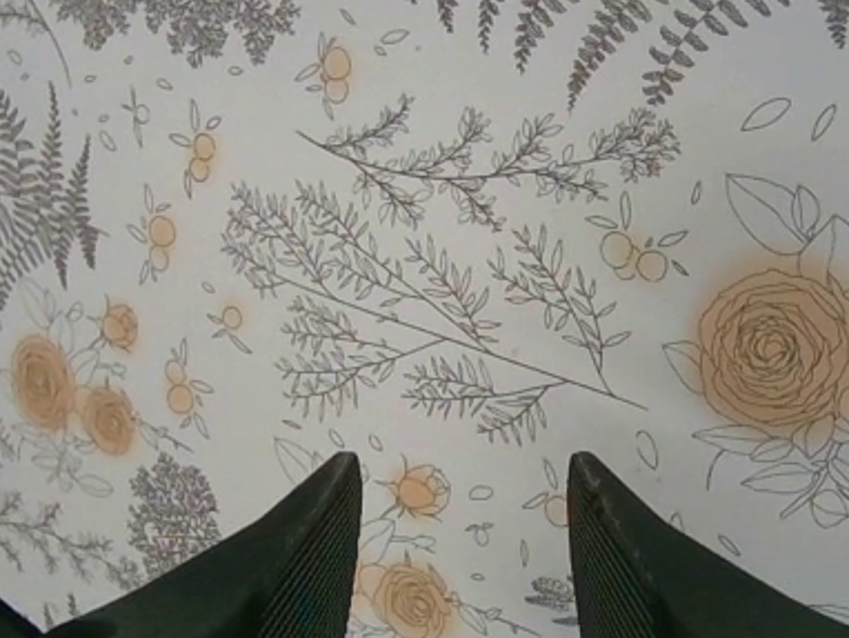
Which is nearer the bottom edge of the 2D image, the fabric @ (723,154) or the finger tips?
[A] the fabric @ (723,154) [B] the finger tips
[B] the finger tips

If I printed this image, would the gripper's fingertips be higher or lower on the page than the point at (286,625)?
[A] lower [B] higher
[B] higher

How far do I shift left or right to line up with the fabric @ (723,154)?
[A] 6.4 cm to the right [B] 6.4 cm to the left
[A] 6.4 cm to the right

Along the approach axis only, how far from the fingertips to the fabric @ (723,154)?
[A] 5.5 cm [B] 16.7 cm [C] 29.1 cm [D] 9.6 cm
[D] 9.6 cm

